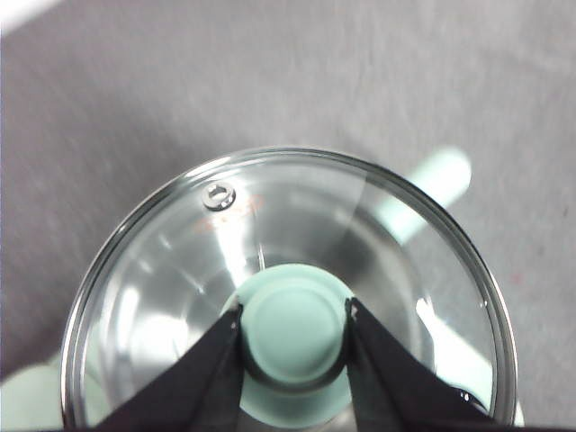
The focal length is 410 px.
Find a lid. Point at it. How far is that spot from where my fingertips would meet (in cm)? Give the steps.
Where the fingertips would meet: pixel (298, 314), depth ≈ 12.3 cm
Lid: pixel (291, 231), depth ≈ 19.3 cm
Ahead = object depth - fingertip depth = 19.3 - 12.3 = 7.0 cm
Right of the fingertips ≈ -0.3 cm
Down from the fingertips ≈ -2.2 cm
Total distance = √(ahead² + right² + down²) = √(7.0² + (-0.3)² + (-2.2)²) = 7.3 cm
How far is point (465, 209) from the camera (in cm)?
38.6
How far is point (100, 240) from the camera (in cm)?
34.6
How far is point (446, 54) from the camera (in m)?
0.454
